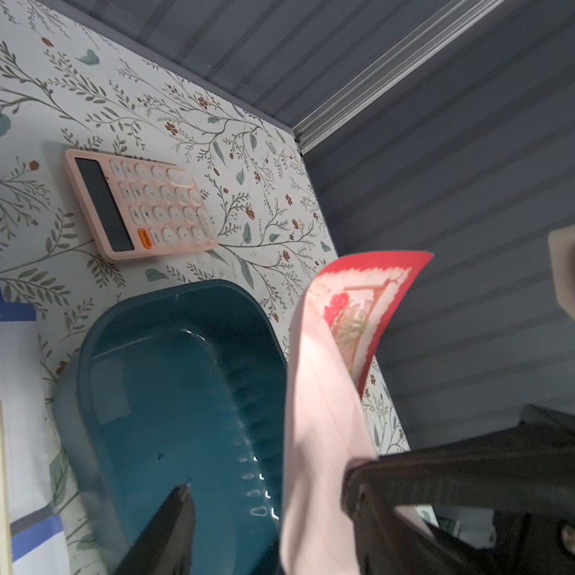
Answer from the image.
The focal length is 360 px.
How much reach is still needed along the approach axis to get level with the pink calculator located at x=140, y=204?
about 24.6 cm
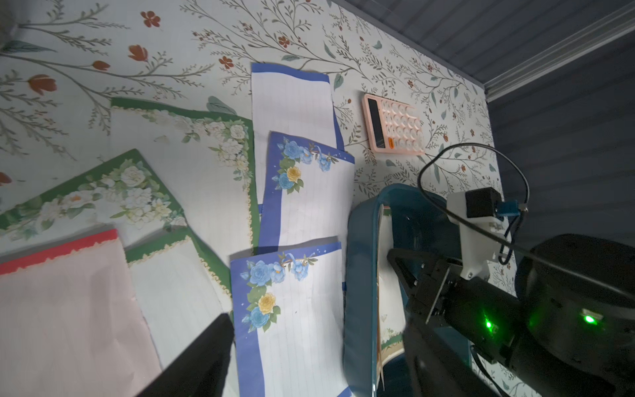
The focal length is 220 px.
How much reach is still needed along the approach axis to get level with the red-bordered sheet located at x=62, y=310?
about 4.6 cm
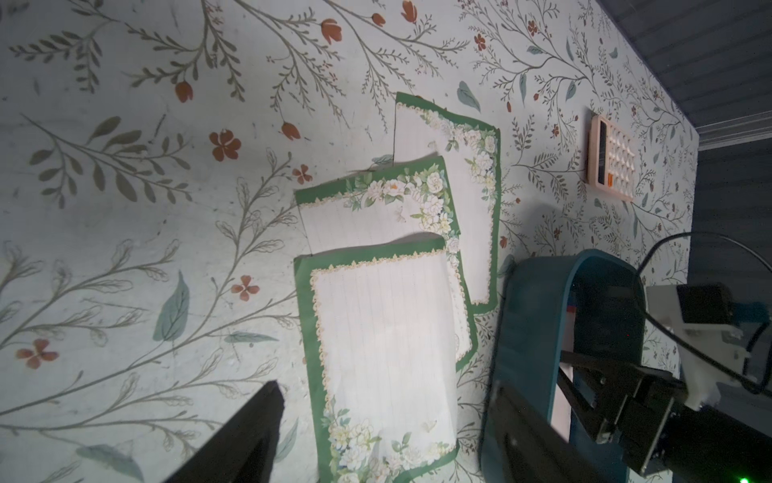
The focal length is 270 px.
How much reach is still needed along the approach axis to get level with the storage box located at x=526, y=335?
about 11.4 cm
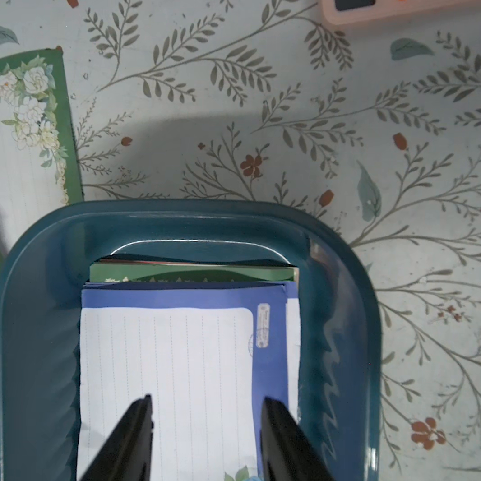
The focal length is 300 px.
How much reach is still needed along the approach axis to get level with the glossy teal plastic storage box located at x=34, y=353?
about 4.8 cm
